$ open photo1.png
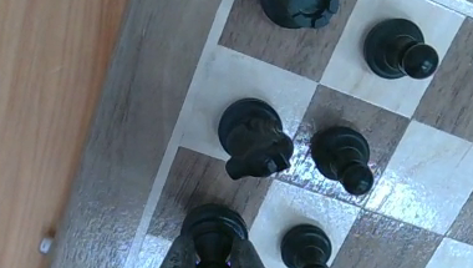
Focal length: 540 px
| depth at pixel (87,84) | 17.1 cm. |
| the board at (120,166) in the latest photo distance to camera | 15.5 cm. |
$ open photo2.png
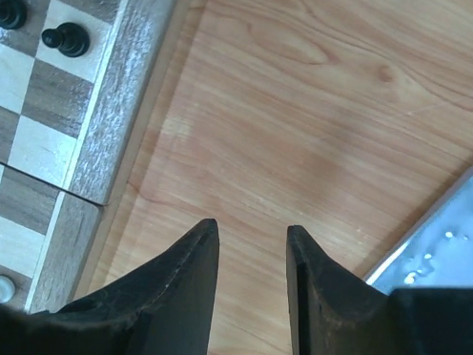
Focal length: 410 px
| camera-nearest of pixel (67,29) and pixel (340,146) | Pixel (67,29). |
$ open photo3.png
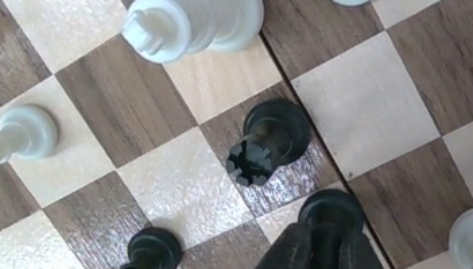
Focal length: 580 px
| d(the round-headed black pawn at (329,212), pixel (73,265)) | 8.7 cm. |
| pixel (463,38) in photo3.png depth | 13.5 cm. |
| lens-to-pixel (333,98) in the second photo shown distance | 21.6 cm. |
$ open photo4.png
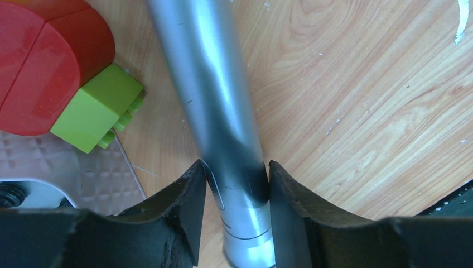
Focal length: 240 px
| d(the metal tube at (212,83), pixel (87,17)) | 6.2 cm. |
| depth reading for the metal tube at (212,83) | 9.9 cm. |
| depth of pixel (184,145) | 15.5 cm. |
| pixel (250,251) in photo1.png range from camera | 12.7 cm. |
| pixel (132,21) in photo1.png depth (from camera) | 14.2 cm. |
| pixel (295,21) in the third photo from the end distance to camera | 20.8 cm. |
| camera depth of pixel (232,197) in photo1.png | 16.1 cm. |
